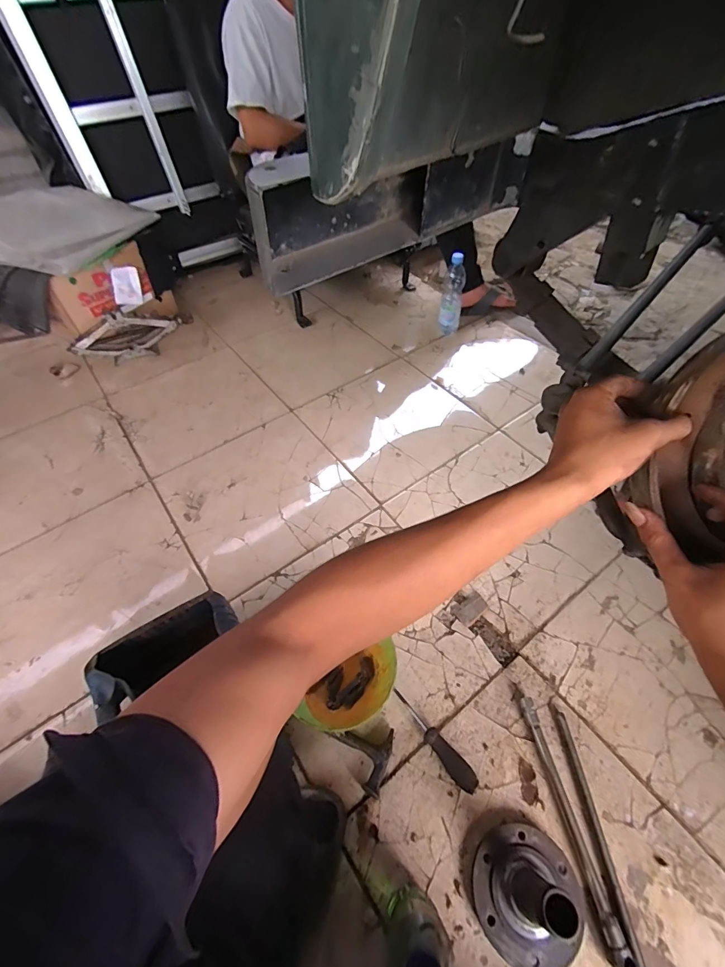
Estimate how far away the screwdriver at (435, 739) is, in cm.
62.6
